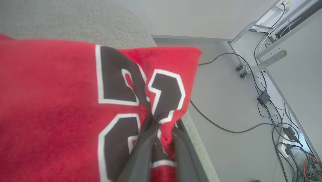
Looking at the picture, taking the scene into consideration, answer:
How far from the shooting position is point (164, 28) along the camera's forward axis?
1.955 feet

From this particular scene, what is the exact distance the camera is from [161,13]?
1.713ft

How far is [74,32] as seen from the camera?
15.3 centimetres

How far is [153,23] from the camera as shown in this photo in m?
0.550

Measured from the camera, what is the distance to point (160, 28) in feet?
1.924

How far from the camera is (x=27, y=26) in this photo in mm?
143

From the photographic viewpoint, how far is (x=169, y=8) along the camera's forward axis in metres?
0.516

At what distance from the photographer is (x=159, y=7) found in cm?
49.4
